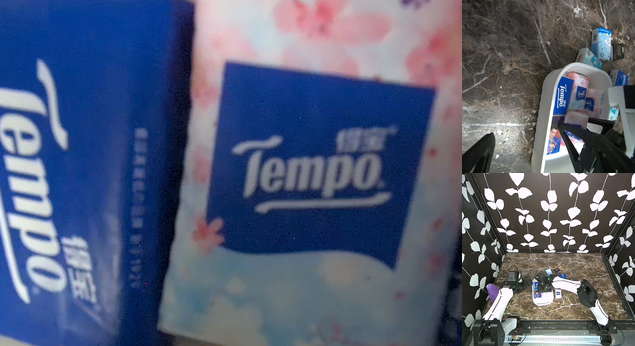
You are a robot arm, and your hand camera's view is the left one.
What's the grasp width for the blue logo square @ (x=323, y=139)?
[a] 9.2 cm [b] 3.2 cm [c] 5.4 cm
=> b
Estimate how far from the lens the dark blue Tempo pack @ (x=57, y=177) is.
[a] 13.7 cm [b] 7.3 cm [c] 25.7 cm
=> b
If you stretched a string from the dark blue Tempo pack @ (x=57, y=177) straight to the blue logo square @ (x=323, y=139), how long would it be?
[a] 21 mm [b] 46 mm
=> b
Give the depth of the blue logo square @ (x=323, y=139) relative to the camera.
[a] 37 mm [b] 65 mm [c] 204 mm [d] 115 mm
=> b
